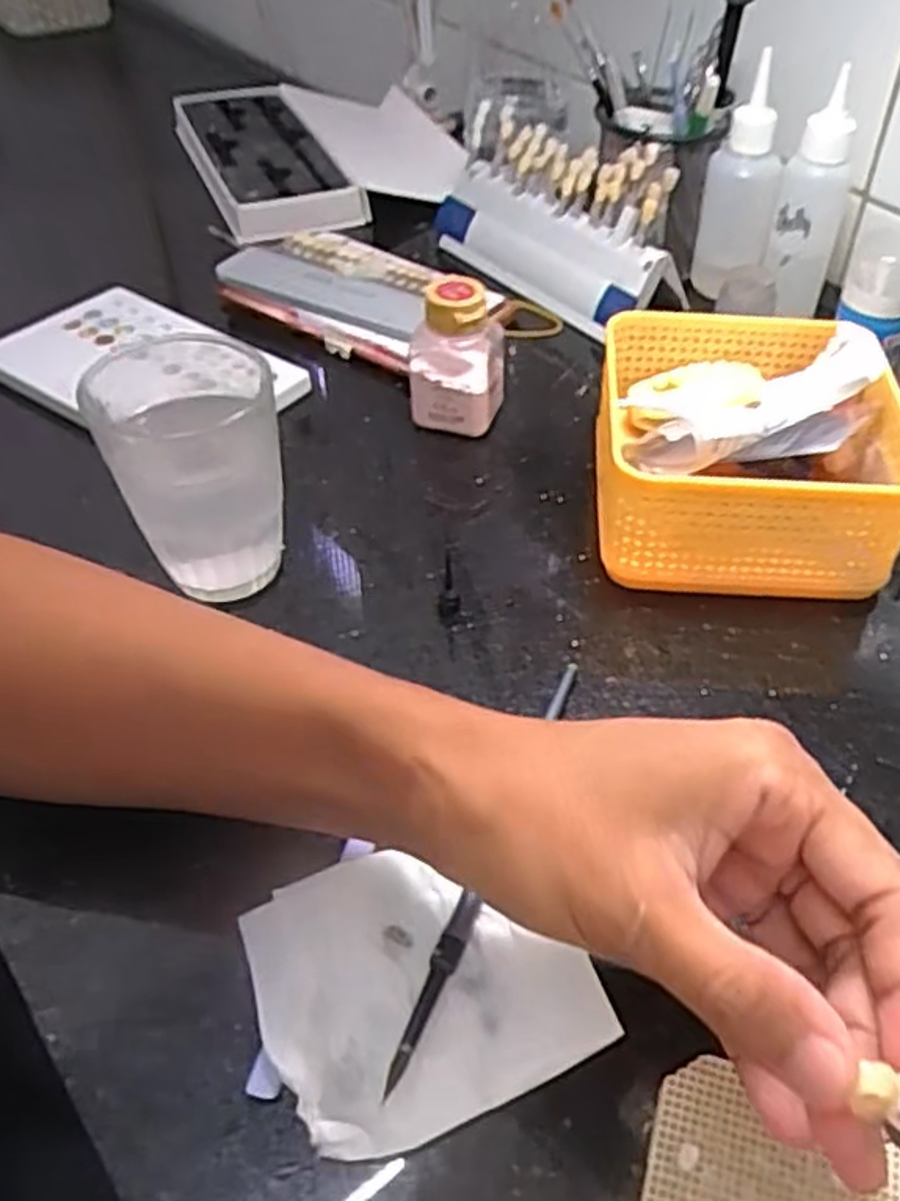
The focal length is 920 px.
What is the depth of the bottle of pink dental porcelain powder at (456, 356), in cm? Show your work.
Opposite edges: (458, 275), (458, 436)
Physical span ≈ 8.2 cm
Apparent span = 436 − 275 = 161 px
Distance = focal length × physical span / apparent span = 920 × 8.2 / 161 = 46.9 cm
